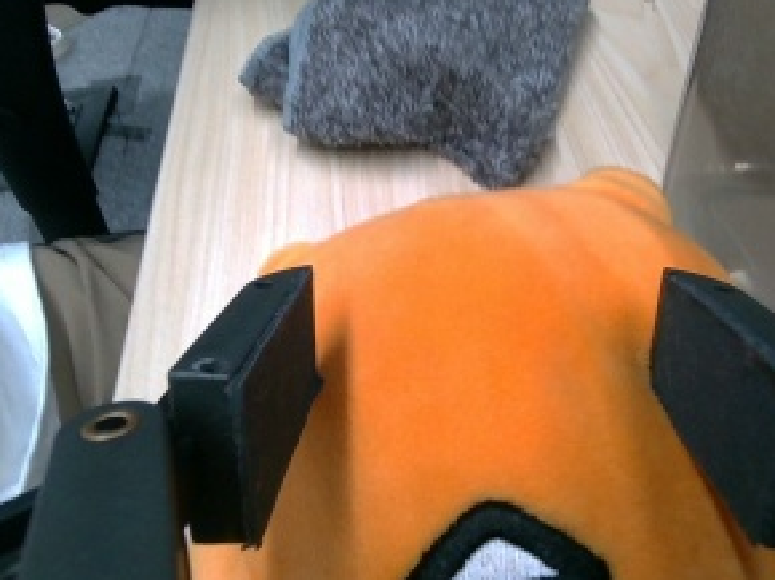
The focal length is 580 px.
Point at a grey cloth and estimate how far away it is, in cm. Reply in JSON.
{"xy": [420, 57], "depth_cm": 23.8}
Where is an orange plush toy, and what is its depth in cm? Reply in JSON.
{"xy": [493, 469], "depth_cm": 8.8}
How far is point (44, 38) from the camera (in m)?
0.388
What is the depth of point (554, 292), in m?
0.113
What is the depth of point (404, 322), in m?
0.110
